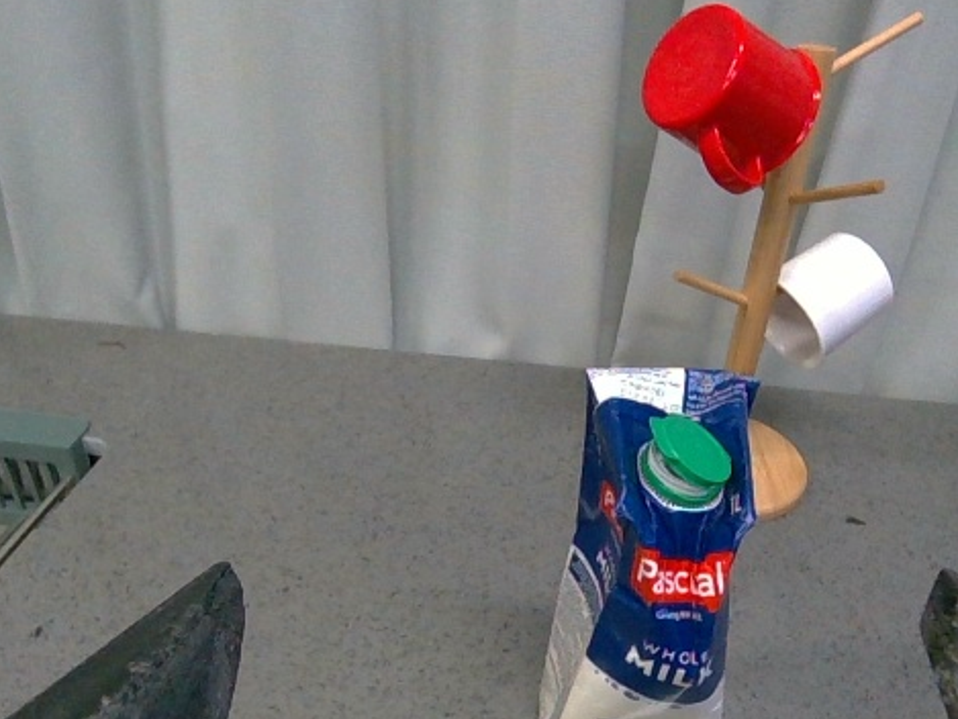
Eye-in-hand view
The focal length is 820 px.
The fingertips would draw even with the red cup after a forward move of 36.1 cm.
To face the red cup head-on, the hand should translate 10.8 cm to the right and 1.6 cm up.
